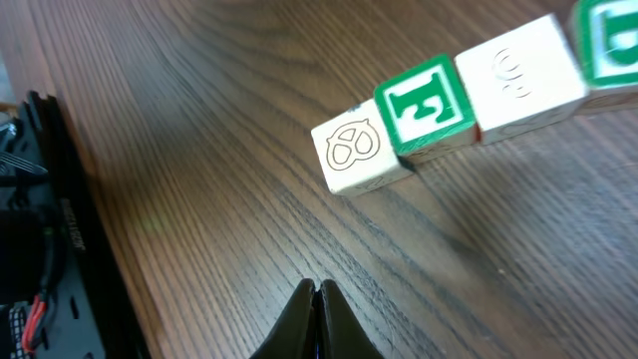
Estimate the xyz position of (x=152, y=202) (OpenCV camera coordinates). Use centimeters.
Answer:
(-11.6, 1.8, 22.8)

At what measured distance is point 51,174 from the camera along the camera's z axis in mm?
248

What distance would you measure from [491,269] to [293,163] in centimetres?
10.6

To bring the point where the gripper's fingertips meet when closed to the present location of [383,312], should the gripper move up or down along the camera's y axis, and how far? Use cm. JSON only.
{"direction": "down", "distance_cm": 2.6}

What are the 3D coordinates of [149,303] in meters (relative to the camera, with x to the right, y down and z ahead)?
(-0.114, 0.086, 0.219)

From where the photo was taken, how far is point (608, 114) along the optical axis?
0.12 metres

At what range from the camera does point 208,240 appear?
0.20 metres

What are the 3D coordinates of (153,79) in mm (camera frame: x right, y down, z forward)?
(-122, -74, 241)

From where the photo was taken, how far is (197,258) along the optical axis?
0.664 ft

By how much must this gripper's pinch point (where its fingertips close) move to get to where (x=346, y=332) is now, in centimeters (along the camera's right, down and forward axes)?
(0.6, -0.5, -3.3)

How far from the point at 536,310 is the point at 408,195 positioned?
64 mm

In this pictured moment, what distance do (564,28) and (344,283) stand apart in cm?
14.1

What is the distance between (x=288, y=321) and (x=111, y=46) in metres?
0.30

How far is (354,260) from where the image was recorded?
0.509 feet

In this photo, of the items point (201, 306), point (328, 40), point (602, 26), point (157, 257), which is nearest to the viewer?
point (602, 26)

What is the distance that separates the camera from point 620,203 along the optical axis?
0.369 feet

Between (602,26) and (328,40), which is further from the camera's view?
(328,40)

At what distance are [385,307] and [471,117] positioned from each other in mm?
90

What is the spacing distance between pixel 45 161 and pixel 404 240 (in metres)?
0.28

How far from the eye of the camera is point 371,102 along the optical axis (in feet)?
0.42

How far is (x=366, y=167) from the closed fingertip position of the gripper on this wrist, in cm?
5.3

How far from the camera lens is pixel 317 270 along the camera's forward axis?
0.16 m

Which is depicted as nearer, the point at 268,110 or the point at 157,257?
the point at 268,110

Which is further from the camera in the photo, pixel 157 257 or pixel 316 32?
pixel 157 257

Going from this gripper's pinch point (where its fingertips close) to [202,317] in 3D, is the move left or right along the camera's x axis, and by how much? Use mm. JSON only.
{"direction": "left", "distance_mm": 69}

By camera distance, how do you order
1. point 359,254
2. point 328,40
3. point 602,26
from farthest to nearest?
point 328,40 > point 359,254 > point 602,26

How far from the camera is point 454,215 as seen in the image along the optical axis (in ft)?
0.45
